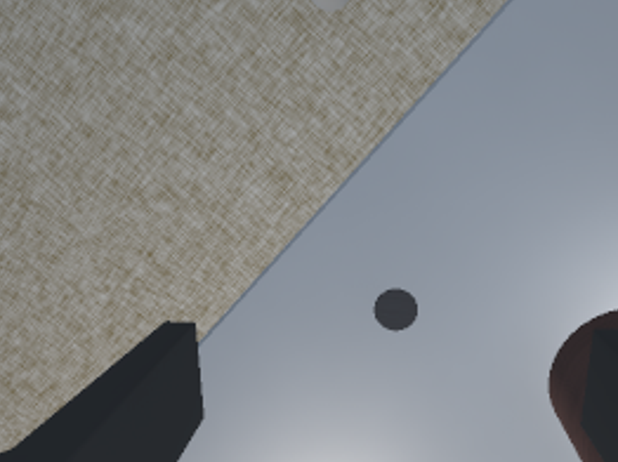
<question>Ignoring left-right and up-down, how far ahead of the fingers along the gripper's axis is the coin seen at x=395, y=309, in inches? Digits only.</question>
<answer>7.1</answer>
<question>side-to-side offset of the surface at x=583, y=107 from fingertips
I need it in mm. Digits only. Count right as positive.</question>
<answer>98</answer>
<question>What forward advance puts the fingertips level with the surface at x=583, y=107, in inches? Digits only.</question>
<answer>7.1</answer>
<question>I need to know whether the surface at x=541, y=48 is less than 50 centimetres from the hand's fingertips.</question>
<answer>Yes</answer>
